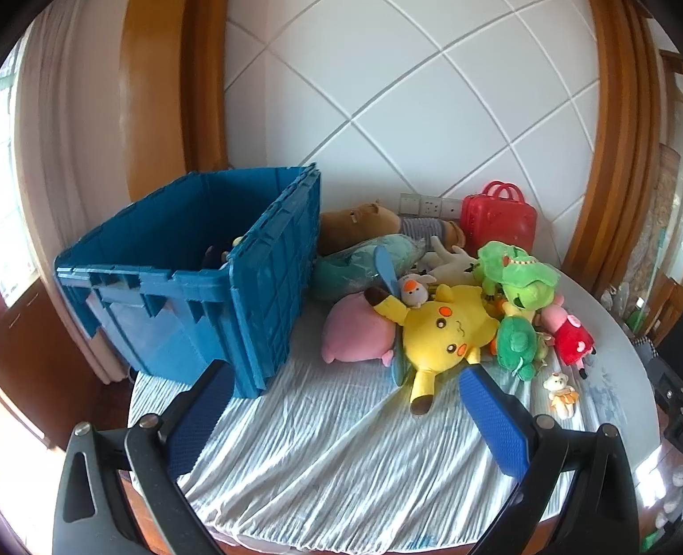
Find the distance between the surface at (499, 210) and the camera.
789 millimetres
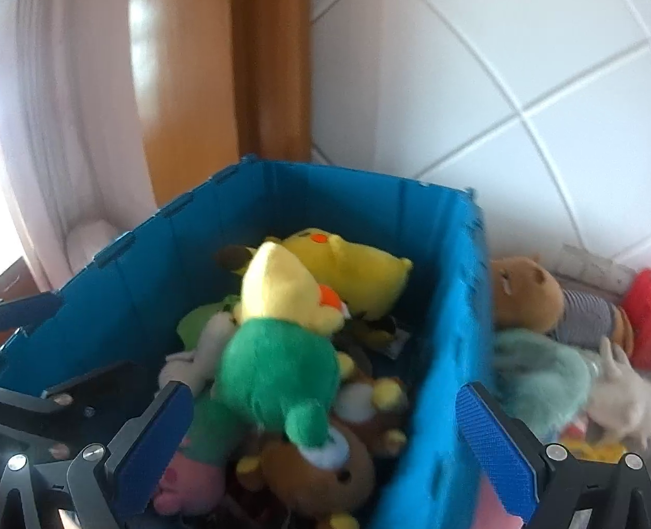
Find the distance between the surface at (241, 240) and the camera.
555 millimetres
